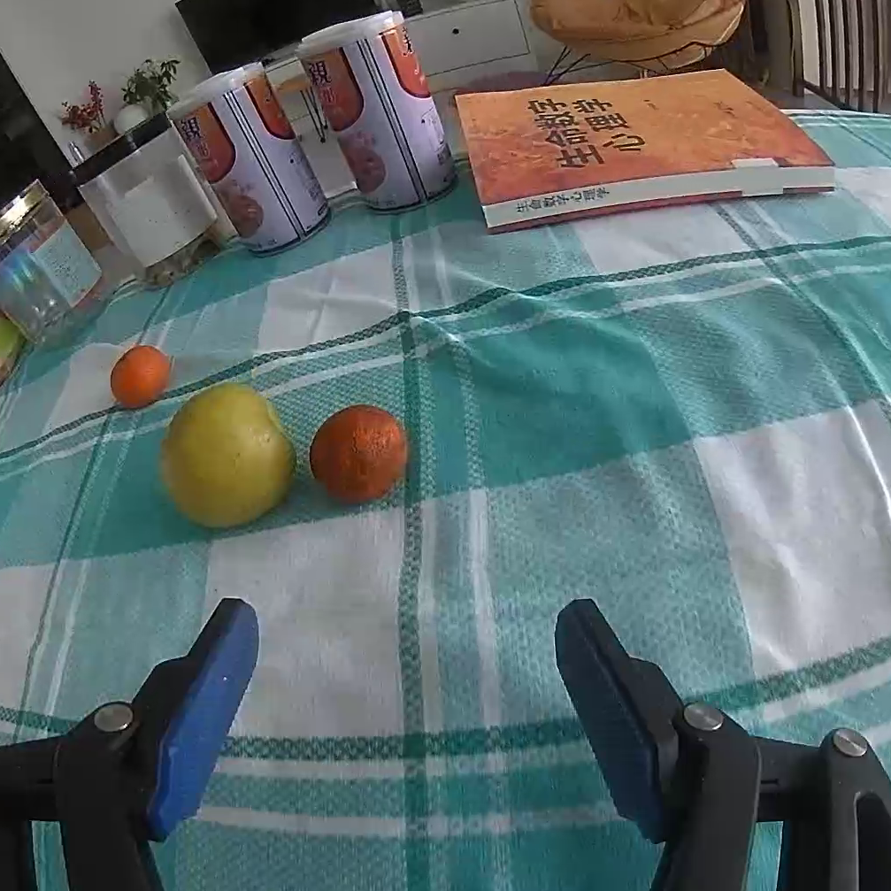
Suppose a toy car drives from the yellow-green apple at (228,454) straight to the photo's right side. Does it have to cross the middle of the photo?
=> yes
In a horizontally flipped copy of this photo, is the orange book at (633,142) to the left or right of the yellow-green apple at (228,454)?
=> left
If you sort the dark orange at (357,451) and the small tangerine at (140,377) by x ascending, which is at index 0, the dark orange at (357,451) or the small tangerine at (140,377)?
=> the small tangerine
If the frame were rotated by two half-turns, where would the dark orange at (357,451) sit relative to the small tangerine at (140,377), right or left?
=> right
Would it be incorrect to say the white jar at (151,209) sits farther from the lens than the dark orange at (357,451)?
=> no
